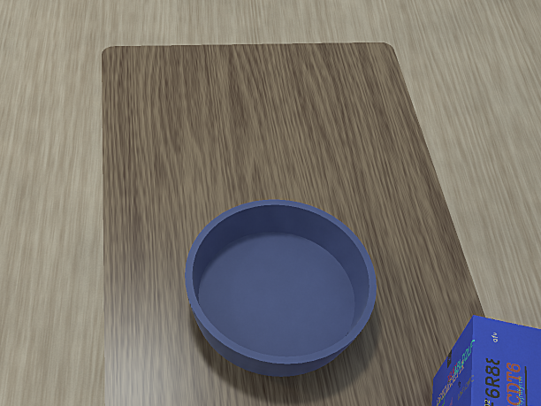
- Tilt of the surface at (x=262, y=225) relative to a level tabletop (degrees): 78
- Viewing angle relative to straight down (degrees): 38
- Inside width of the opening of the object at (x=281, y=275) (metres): 0.110
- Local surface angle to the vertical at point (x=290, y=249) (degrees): 90
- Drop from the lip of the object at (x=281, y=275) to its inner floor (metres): 0.025
